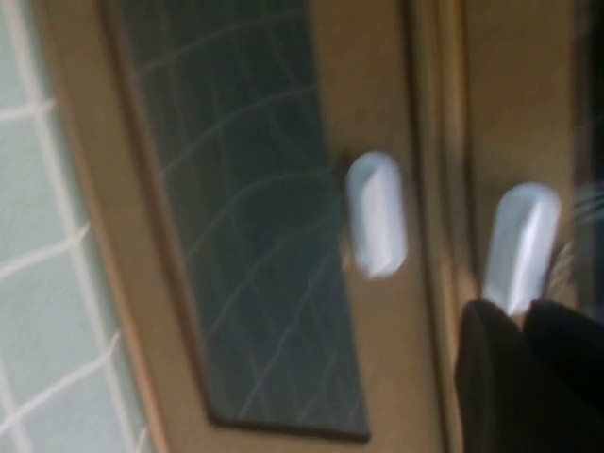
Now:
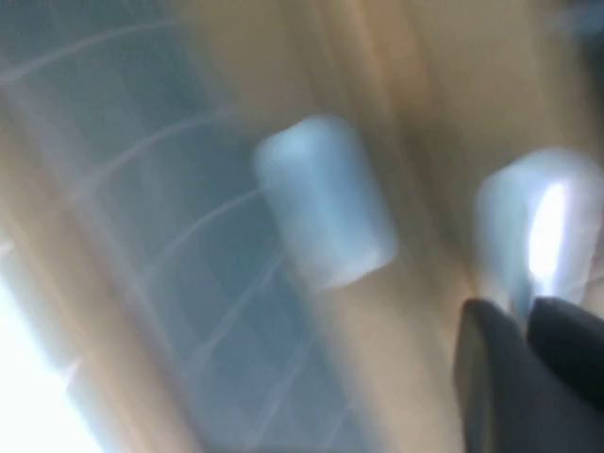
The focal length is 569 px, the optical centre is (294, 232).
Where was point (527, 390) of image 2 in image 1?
on the gripper
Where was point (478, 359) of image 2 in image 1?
on the gripper
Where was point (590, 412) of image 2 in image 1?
on the gripper
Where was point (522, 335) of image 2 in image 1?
on the gripper
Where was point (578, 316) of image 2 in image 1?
on the gripper
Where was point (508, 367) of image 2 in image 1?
on the gripper
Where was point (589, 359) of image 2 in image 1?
on the gripper
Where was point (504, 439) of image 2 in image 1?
on the gripper
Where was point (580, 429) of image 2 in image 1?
on the gripper
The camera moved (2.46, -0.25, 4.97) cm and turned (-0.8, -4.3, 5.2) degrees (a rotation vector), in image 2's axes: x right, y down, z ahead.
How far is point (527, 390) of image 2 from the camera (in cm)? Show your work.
In image 1: it moves with the camera, so can't triangulate
Estimated depth ~ 7.6 cm
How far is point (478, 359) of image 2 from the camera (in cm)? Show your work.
In image 1: it moves with the camera, so can't triangulate
Estimated depth ~ 10.0 cm
